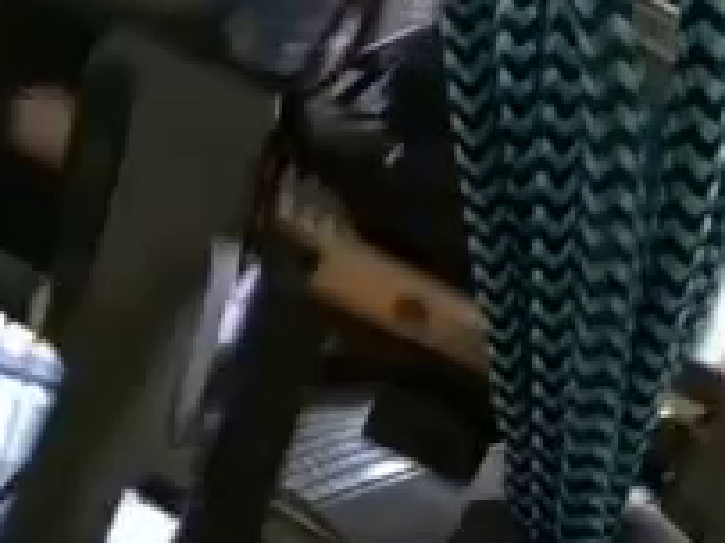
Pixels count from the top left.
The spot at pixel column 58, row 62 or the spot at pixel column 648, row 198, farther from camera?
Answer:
The spot at pixel column 58, row 62
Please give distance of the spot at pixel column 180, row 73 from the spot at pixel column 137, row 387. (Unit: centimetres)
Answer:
4.8 cm
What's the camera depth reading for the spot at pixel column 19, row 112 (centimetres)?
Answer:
19.8 cm
